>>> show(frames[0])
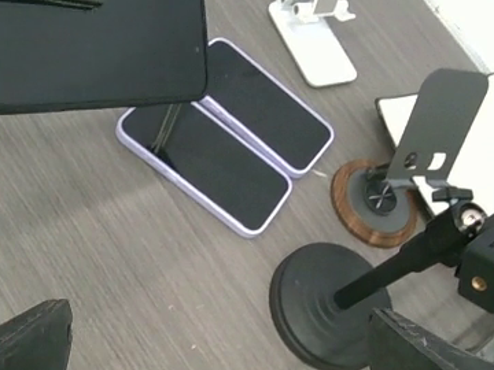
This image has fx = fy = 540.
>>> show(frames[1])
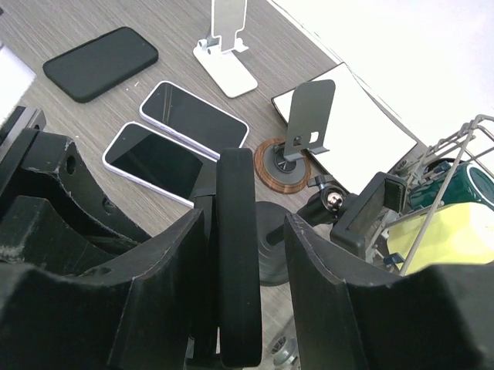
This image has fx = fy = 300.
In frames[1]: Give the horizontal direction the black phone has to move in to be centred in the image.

Right.

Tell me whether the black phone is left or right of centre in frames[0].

Left.

